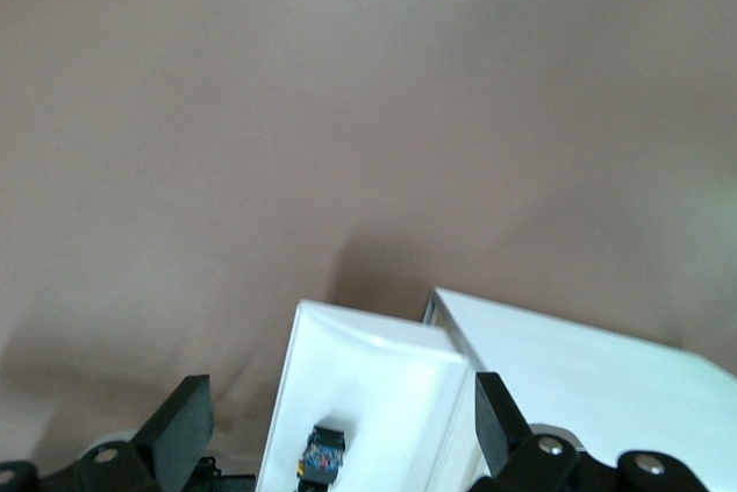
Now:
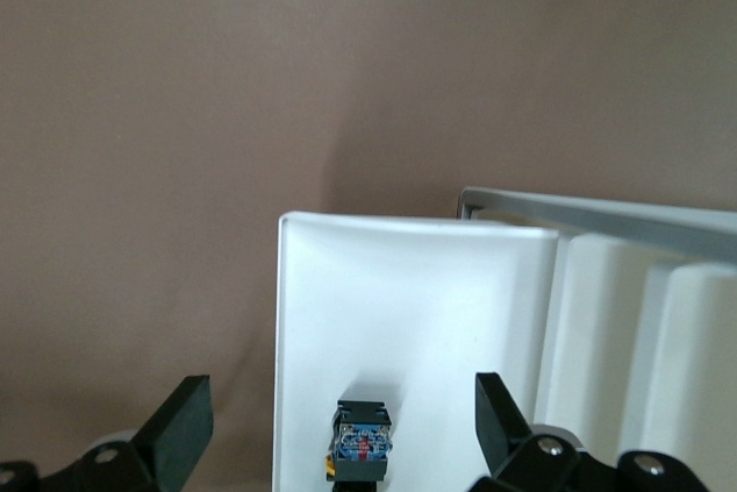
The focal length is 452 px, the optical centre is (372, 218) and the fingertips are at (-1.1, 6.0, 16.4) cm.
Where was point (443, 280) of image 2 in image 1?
[399, 363]
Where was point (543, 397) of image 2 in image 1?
[443, 457]
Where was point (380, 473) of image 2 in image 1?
[332, 479]
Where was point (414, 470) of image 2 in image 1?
[353, 481]
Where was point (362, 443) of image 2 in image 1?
[324, 459]
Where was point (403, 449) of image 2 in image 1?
[350, 466]
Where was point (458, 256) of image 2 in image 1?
[412, 350]
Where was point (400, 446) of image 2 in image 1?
[348, 463]
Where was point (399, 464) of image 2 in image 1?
[345, 476]
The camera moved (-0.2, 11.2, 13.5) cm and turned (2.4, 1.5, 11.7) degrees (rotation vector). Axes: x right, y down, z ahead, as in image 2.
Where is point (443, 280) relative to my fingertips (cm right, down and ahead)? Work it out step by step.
Same point in image 1: (399, 363)
Lens distortion: small
Without the rotation = (399, 363) rotated by (-2.4, -1.5, -11.7) degrees = (419, 376)
Disparity in y = 376 - 280 = 96 px
Pixels from centre = 376 - 218 = 158 px
Depth = (focal length · move down - pixels from centre · move ahead) / disparity = (452 · 11.2 - 158 · 13.5) / 96 = (5062.4 - 2133) / 96 = 2929.4 / 96 = 30.5 cm
Right of the camera = (x - centre x) · depth / focal length = (443 - 372) · 30.5 / 452 = 4.8 cm
Down from the camera = (y - centre y) · depth / focal length = (280 - 218) · 30.5 / 452 = 4.2 cm
Offset = (right, down, depth) - fingertips = (4.8, 4.2, 30.5) - (-1.1, 6.0, 16.4) = (5.9, -1.8, 14.1) cm
If I closed now, would that point be between the fingertips? no
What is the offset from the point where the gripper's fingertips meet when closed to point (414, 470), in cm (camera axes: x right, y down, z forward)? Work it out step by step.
Same point in image 1: (353, 481)
Lens distortion: small
Without the rotation = (353, 481) rotated by (-2.4, -1.5, -11.7) degrees = (398, 506)
Disparity in y = 506 - 470 = 36 px
Pixels from centre = 506 - 218 = 288 px
Depth = (focal length · move down - pixels from centre · move ahead) / disparity = (452 · 11.2 - 288 · 13.5) / 36 = (5062.4 - 3888) / 36 = 1174.4 / 36 = 32.6 cm
Right of the camera ≈ 3.0 cm
Down from the camera ≈ 18.4 cm
Offset = (right, down, depth) - fingertips = (3.0, 18.4, 32.6) - (-1.1, 6.0, 16.4) = (4.1, 12.4, 16.2) cm
If I closed now, would that point be between the fingertips? no
